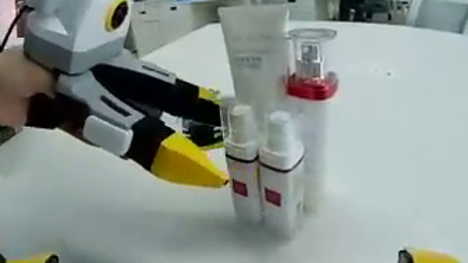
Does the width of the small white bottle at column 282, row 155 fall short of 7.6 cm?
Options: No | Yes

Yes

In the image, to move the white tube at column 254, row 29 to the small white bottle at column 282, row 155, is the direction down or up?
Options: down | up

down

